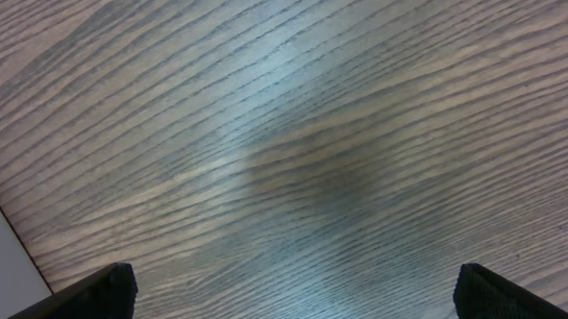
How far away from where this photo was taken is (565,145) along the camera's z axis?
0.708 feet

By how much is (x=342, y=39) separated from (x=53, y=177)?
0.717 feet

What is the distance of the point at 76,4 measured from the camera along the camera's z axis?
0.217 meters

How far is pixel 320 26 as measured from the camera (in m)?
0.212

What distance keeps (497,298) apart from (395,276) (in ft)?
0.569

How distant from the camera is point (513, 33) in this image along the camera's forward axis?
20.6cm

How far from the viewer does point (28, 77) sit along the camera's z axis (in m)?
0.227

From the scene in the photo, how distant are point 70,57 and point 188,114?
86mm

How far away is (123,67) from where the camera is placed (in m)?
0.223

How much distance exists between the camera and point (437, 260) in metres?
0.233

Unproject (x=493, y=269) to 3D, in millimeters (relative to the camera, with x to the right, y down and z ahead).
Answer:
(147, 77, 232)

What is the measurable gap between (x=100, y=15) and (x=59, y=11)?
2.7 centimetres

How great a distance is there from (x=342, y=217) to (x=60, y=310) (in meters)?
0.185

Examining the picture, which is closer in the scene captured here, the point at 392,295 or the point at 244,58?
the point at 244,58

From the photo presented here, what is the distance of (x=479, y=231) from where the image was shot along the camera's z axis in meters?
0.228

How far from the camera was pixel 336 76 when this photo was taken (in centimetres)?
21.6

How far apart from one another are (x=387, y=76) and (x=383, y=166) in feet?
0.191

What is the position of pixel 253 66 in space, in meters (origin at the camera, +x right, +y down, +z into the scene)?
(-0.019, -0.060, 0.218)

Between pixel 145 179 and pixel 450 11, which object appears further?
pixel 145 179

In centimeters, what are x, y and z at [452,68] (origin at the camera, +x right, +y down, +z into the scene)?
(10.7, -5.8, 21.2)

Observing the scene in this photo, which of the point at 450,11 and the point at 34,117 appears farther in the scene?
the point at 34,117
